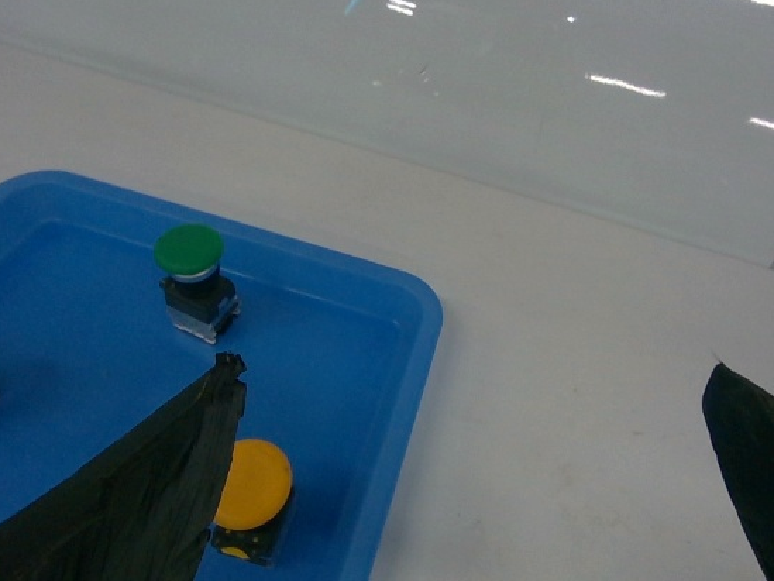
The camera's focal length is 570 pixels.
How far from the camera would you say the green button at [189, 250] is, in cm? About 31.5 cm
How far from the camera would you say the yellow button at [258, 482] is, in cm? About 23.9 cm
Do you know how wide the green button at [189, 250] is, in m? About 0.037 m
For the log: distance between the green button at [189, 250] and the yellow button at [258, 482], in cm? About 13.9 cm
